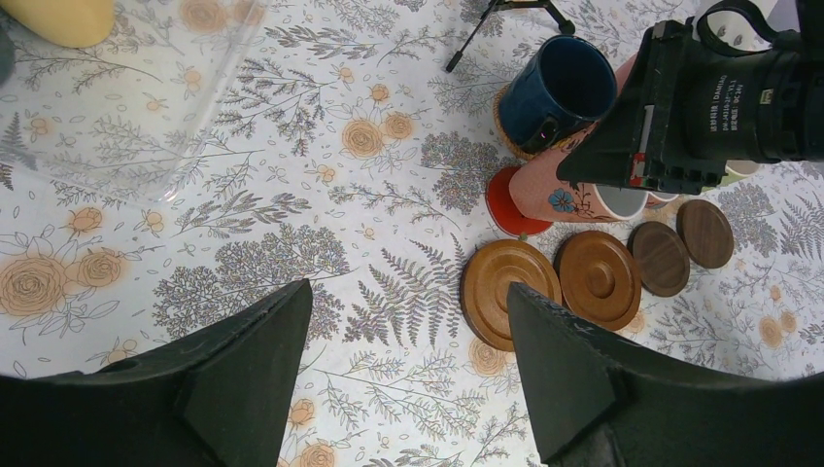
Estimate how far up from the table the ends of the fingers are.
The tips are 22.3 cm up.
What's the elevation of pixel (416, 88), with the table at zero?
Its height is 0.0 cm.
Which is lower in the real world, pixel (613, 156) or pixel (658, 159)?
It's pixel (613, 156).
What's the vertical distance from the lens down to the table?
It's 36.5 cm up.
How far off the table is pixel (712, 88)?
It's 22.9 cm up.
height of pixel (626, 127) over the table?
It's 17.1 cm up.
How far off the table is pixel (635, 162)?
Its height is 18.5 cm.
